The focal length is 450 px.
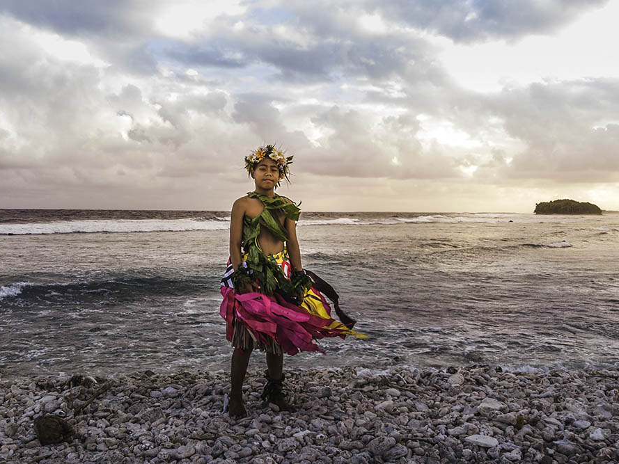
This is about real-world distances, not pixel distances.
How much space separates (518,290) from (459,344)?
5800 millimetres

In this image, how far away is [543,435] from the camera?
3.59 meters

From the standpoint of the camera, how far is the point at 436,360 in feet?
19.8

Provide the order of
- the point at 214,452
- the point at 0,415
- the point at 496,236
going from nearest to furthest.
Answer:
the point at 214,452, the point at 0,415, the point at 496,236

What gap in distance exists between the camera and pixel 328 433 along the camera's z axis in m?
3.68

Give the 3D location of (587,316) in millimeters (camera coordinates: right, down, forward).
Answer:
(5250, 1607, 8511)

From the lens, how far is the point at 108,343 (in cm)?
676

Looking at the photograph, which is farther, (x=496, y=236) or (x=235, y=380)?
(x=496, y=236)

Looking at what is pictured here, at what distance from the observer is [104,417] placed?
3.95 metres

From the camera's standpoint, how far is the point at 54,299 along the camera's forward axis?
9755 mm

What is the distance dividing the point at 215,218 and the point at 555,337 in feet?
145

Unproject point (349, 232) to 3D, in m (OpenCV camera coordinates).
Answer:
(3.15, 0.06, 35.75)

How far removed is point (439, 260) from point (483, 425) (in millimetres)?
15024

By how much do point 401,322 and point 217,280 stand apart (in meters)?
6.16

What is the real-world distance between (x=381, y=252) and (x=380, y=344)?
46.1 ft

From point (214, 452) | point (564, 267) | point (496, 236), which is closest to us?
point (214, 452)

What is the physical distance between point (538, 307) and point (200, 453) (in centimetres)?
823

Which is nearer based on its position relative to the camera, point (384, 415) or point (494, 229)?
point (384, 415)

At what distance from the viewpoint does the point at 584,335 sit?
23.8ft

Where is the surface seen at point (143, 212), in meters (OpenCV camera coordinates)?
(-26.97, -3.16, 73.40)

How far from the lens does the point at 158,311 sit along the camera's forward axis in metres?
9.01

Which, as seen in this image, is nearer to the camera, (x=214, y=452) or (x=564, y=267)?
(x=214, y=452)

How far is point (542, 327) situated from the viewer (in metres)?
7.80
